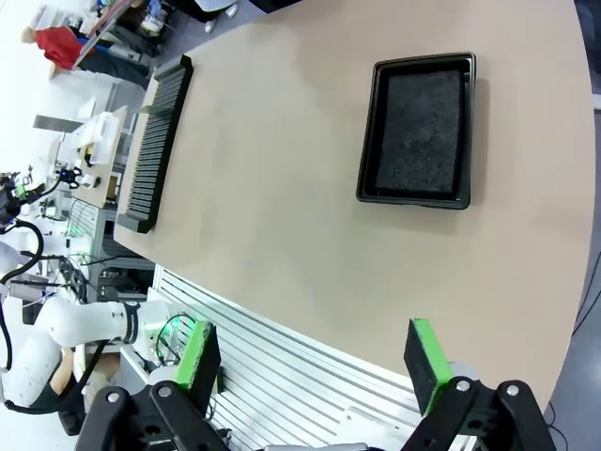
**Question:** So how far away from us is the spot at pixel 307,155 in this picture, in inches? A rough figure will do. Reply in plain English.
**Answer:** I'd estimate 20 in.

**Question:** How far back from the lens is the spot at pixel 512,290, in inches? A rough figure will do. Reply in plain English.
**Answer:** Depth: 12 in.

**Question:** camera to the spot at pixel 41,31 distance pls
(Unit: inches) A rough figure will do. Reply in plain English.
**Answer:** Around 79 in.

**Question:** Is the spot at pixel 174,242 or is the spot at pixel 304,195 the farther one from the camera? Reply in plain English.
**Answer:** The spot at pixel 174,242 is the more distant one.

